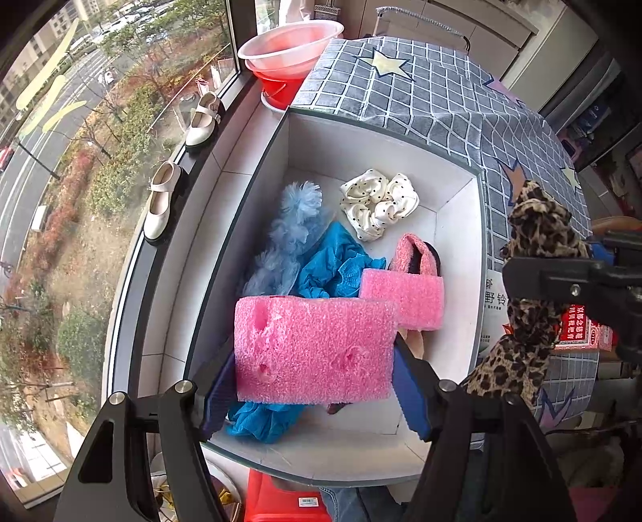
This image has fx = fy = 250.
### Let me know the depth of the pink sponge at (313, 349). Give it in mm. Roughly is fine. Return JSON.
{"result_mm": 97}

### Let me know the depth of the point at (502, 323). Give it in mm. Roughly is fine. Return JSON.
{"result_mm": 193}

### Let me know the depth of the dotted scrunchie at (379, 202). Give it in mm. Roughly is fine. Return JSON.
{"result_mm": 247}

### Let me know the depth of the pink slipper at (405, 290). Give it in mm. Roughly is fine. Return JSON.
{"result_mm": 182}

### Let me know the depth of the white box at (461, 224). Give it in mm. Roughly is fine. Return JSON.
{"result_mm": 220}

